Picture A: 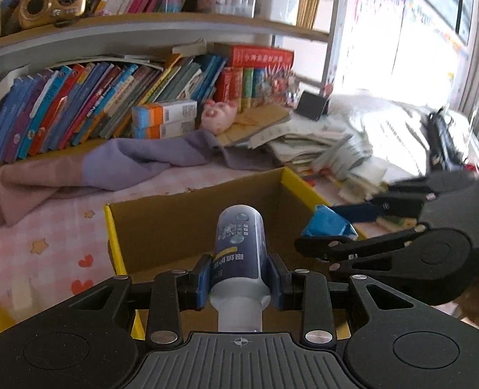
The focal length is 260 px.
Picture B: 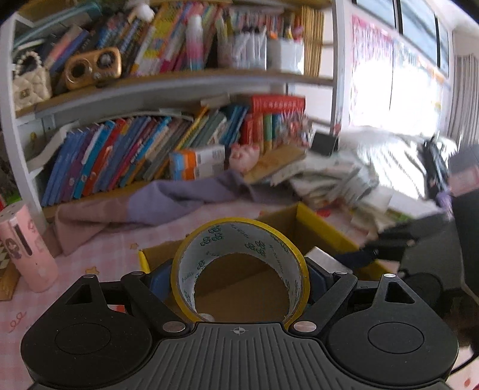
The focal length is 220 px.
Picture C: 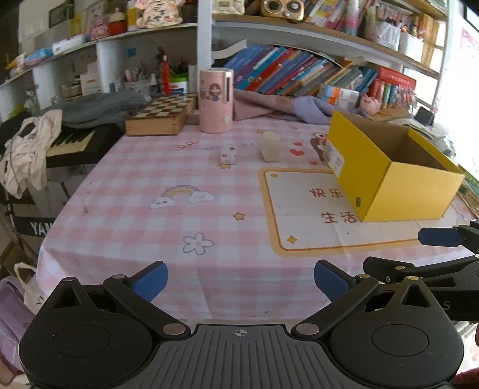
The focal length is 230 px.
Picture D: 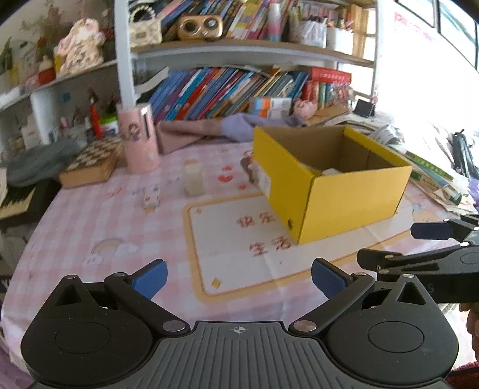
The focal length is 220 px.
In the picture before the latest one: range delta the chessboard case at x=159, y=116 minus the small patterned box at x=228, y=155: 0.09 meters
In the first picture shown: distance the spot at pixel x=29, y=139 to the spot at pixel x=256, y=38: 0.79 meters
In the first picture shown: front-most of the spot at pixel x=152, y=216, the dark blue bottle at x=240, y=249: the dark blue bottle at x=240, y=249
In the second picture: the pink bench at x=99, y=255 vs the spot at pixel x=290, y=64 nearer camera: the pink bench at x=99, y=255
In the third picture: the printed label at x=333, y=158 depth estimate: 0.45 meters
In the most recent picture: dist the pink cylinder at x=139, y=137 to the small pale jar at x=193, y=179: 0.19 meters
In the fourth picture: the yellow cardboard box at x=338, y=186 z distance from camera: 0.28 meters
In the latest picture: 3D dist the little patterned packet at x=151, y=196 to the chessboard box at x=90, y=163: 0.23 meters
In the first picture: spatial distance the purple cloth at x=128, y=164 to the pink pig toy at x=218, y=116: 0.23 meters
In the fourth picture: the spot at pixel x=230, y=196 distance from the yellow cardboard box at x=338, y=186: 0.22 meters
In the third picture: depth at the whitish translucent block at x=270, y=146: 0.45 meters
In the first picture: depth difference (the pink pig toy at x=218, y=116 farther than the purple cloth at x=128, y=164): 0.10 meters
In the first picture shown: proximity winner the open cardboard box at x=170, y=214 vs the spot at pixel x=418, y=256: the spot at pixel x=418, y=256
